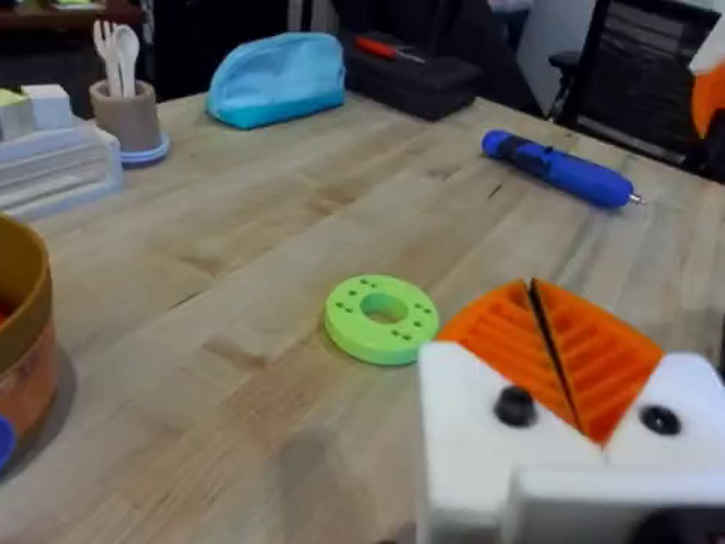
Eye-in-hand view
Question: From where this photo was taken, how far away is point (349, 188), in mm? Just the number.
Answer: 618

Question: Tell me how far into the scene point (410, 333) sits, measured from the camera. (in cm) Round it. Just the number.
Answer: 40

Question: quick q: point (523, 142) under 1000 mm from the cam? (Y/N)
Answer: Y

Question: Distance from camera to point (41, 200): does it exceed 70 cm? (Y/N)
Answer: N

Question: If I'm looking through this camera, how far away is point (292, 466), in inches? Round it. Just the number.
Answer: 13

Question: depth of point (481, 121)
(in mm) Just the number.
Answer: 877

